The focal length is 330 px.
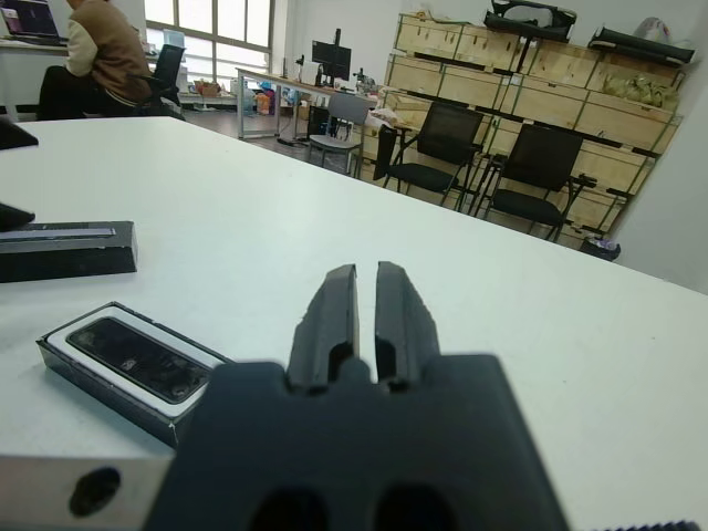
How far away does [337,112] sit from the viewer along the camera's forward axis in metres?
2.606

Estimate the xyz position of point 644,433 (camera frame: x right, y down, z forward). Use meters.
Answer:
(0.213, 0.114, 0.246)

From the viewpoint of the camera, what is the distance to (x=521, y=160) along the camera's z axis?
2.199m

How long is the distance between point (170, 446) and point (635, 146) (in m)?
3.057

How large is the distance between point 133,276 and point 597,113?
294.5cm

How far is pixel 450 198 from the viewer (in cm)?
258.1

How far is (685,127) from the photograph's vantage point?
203.1 cm

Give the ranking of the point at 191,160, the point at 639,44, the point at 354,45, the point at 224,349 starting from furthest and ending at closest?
1. the point at 354,45
2. the point at 639,44
3. the point at 191,160
4. the point at 224,349

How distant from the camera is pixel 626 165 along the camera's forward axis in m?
2.287

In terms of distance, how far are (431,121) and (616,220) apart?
5.149 feet

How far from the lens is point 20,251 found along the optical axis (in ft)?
0.780

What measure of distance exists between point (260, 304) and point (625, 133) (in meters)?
2.929

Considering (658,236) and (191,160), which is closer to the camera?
(191,160)

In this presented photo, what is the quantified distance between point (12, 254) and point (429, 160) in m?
2.604

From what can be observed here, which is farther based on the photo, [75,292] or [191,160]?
[191,160]

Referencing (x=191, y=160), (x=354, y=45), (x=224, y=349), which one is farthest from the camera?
(x=354, y=45)

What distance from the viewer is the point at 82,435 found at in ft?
0.540

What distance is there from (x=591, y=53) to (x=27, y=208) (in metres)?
3.074

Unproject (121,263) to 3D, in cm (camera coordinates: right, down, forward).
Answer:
(-20.6, -1.7, 27.7)

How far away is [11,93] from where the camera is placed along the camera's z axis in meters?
2.114

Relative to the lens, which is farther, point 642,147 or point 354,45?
point 354,45

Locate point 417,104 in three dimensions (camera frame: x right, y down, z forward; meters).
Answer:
(0.412, -1.407, 2.571)

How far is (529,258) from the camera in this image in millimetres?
532
